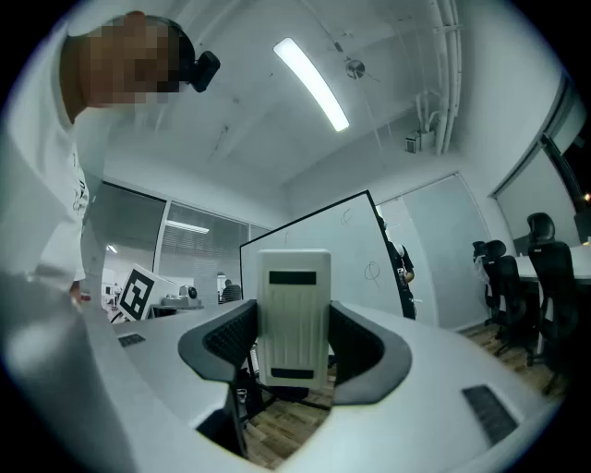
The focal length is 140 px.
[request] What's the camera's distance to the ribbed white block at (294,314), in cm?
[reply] approximately 8.7 centimeters
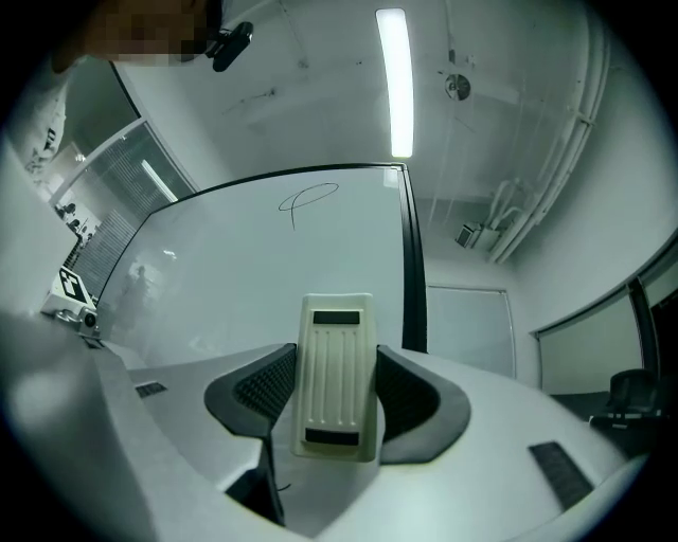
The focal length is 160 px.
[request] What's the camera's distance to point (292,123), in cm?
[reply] approximately 159.6 centimeters
